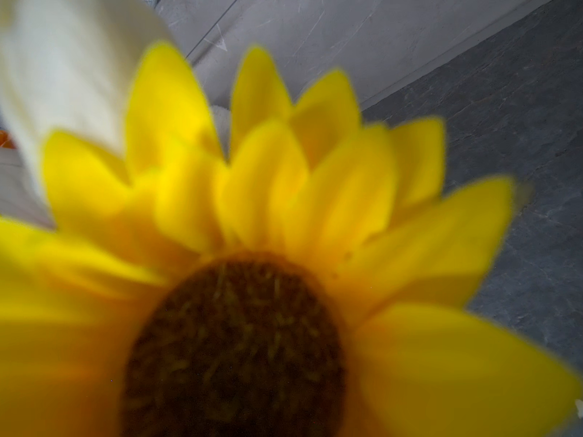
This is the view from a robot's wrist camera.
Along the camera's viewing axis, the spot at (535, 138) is 25.8 cm out.
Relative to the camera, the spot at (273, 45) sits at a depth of 36.4 cm.
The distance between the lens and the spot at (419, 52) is 37.7 cm.
